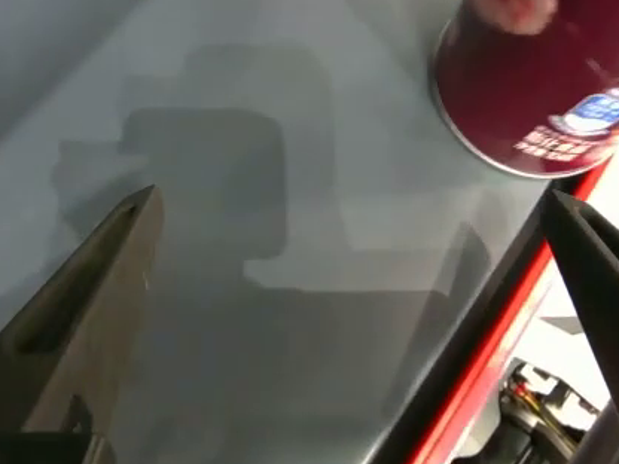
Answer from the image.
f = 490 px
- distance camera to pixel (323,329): 13.6 centimetres.
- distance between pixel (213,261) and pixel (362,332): 4.7 centimetres.
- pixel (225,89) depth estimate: 15.2 centimetres.
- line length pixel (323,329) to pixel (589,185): 9.8 centimetres.
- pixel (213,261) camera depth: 14.0 centimetres.
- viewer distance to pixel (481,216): 14.5 centimetres.
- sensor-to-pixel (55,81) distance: 15.1 centimetres.
